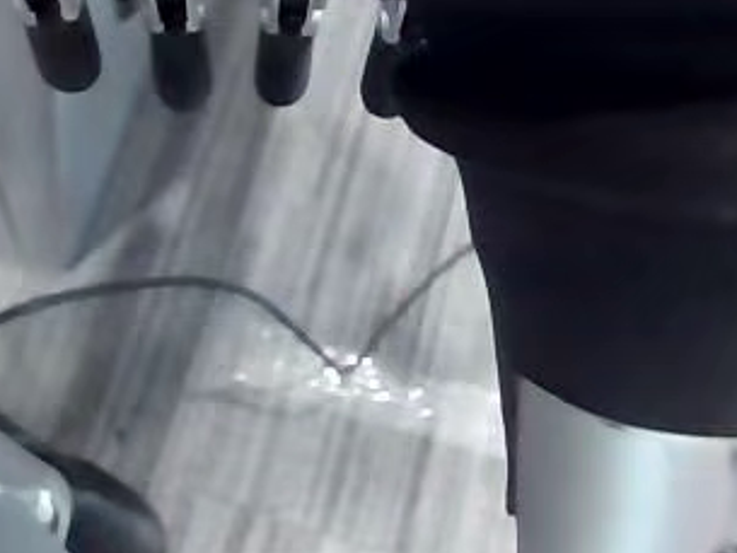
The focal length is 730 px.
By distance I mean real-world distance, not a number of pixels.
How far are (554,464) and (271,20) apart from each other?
11.7cm

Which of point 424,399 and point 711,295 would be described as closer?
point 711,295

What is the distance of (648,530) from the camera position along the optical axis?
0.275ft

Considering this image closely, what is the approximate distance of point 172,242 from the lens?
65.1 centimetres

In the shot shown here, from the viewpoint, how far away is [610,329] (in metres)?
0.071

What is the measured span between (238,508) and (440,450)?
0.199 m

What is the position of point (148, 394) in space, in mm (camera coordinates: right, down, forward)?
(-190, 104, 629)

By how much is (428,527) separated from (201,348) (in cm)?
26.6

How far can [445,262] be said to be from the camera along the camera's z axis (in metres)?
0.753

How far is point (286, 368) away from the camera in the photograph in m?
0.678

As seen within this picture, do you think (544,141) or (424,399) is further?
(424,399)

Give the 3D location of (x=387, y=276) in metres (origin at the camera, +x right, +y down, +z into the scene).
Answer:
(0.017, 0.000, 0.727)

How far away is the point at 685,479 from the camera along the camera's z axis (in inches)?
3.08

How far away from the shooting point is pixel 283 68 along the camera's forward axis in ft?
0.617

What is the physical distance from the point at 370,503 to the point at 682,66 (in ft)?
2.228

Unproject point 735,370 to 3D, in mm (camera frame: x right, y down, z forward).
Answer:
(29, 8, 68)

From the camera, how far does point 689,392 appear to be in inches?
2.79

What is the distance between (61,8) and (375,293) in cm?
58.3

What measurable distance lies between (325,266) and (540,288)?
634mm

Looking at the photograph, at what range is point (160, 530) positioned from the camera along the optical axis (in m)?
0.584
